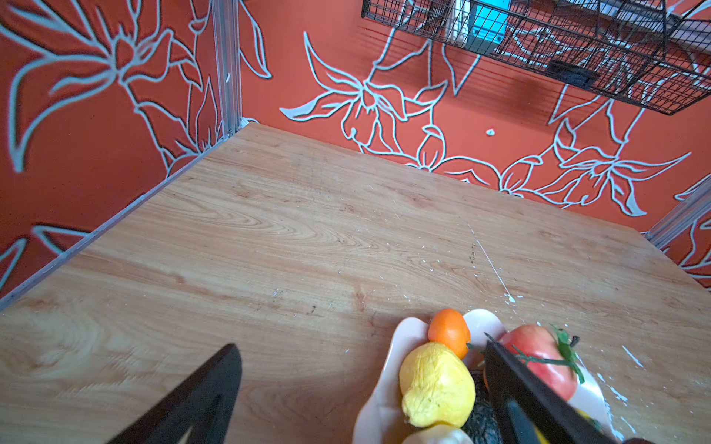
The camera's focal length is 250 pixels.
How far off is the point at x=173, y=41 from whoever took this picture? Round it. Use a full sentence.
In camera coordinates, the point at x=173, y=41 has a depth of 41 cm.
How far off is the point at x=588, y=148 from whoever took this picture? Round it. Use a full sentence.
In camera coordinates, the point at x=588, y=148 has a depth of 61 cm.
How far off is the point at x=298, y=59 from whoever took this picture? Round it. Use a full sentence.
In camera coordinates, the point at x=298, y=59 has a depth of 56 cm.
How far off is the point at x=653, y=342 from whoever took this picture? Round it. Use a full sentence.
In camera coordinates, the point at x=653, y=342 has a depth of 39 cm.
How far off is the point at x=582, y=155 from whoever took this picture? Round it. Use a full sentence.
In camera coordinates, the point at x=582, y=155 has a depth of 62 cm.
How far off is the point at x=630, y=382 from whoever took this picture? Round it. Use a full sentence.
In camera coordinates, the point at x=630, y=382 has a depth of 33 cm.
